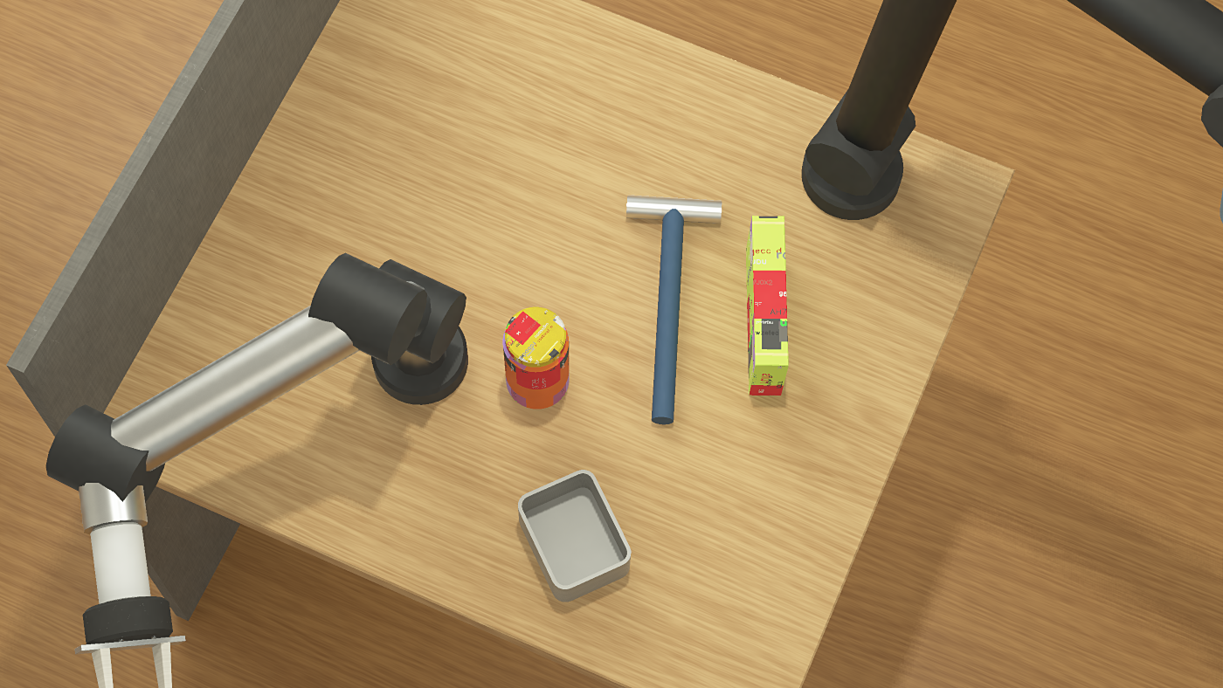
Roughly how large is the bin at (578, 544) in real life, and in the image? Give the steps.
Real span ≈ 12.9 cm
Edges: (550, 483), (599, 588)
Span in the image = sqrt((599 - 550)^2 + (588 - 483)^2) = 116 px
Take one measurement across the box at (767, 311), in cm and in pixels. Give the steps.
Real span ≈ 20.1 cm
Edges: (765, 215), (769, 394)
Span in the image = sqrt((769 - 765)^2 + (394 - 215)^2) = 179 px
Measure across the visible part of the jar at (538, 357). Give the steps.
Real span ≈ 6.9 cm
Edges: (504, 358), (567, 357)
Span in the image = sqrt((567 - 504)^2 + (358 - 357)^2) = 63 px
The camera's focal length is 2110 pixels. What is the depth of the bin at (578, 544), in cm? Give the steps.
Depth = focal length * real span / span in the image = 2110 * 12.9 / 116 = 234.6 cm
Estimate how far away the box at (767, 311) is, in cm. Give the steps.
Depth = focal length * real span / span in the image = 2110 * 20.1 / 179 = 236.9 cm
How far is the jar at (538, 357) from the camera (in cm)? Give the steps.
Depth = focal length * real span / span in the image = 2110 * 6.9 / 63 = 231.1 cm
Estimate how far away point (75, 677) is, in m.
2.974
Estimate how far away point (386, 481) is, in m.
2.339
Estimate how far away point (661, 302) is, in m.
2.402
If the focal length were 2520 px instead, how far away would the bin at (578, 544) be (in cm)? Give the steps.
Depth = focal length * real span / span in the image = 2520 * 12.9 / 116 = 280.2 cm
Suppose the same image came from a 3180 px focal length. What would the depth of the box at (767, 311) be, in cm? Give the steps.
Depth = focal length * real span / span in the image = 3180 * 20.1 / 179 = 357.1 cm
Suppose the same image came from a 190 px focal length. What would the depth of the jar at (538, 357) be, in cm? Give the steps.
Depth = focal length * real span / span in the image = 190 * 6.9 / 63 = 20.8 cm
